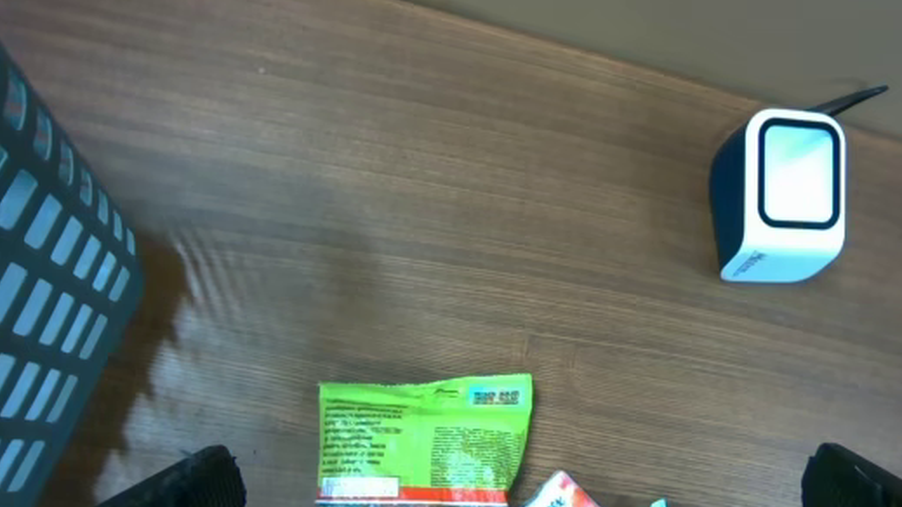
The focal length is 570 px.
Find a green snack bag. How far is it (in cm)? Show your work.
Pixel: (423, 441)
Opposite edges: (318, 480), (511, 480)
Size in pixels = 511 − 318 = 193 px
Real size ≈ 12.1 cm
Depth = focal length × real size ÷ size in pixels = 570 × 12.1 ÷ 193 = 35.7 cm
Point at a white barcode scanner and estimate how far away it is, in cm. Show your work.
Pixel: (777, 171)
Opposite edges: (716, 157), (843, 193)
Size in pixels = √((843 − 716)² + (193 − 157)²) = 132 px
Real size ≈ 10.2 cm
Depth = focal length × real size ÷ size in pixels = 570 × 10.2 ÷ 132 = 44.0 cm
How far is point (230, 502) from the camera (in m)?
0.093
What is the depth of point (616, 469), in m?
0.408
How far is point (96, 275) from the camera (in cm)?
31.8
